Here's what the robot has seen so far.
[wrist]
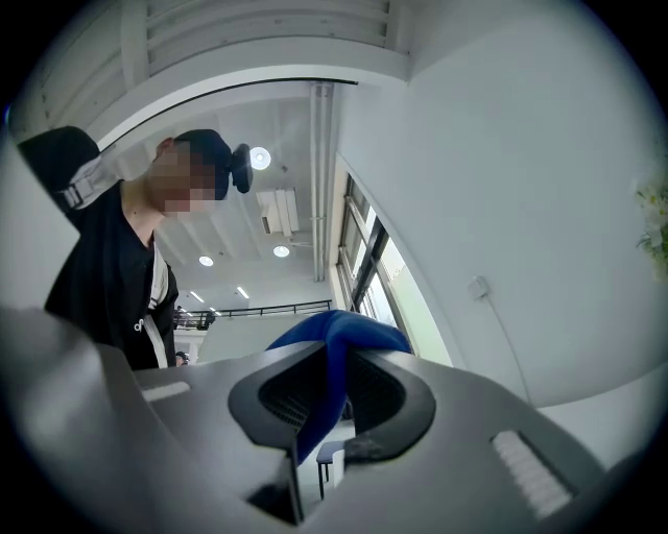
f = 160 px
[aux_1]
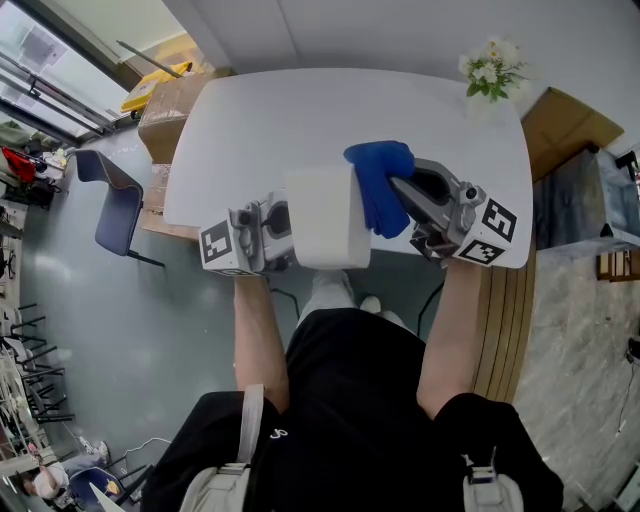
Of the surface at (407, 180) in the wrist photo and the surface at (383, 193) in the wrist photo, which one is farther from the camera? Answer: The surface at (383, 193) in the wrist photo
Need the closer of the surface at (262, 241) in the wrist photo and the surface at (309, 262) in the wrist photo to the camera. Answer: The surface at (262, 241) in the wrist photo
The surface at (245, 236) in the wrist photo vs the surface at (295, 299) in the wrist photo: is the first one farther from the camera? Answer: No
